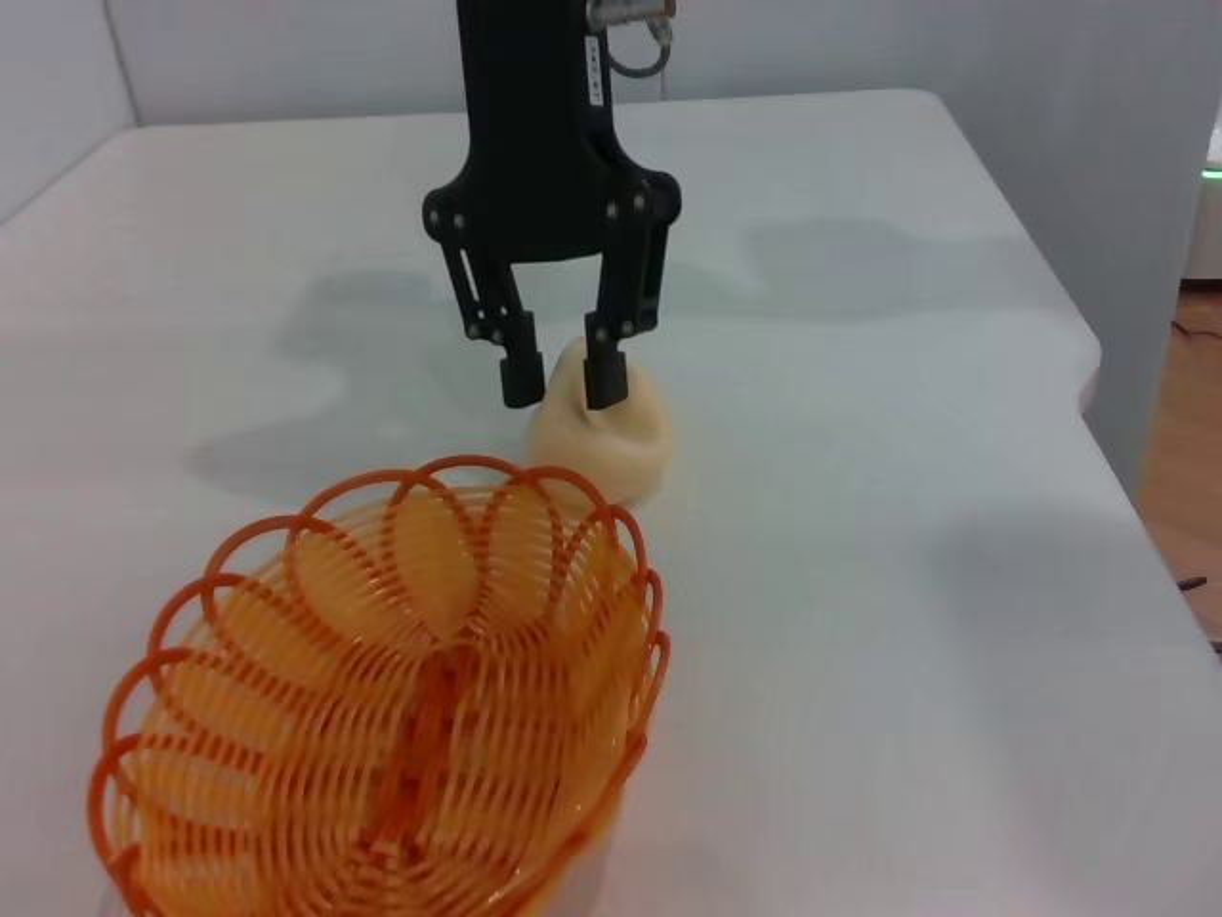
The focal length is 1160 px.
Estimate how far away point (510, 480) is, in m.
0.366
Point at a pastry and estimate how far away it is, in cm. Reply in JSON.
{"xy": [619, 438], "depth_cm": 41.1}
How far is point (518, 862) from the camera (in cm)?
28.0
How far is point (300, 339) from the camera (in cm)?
55.5
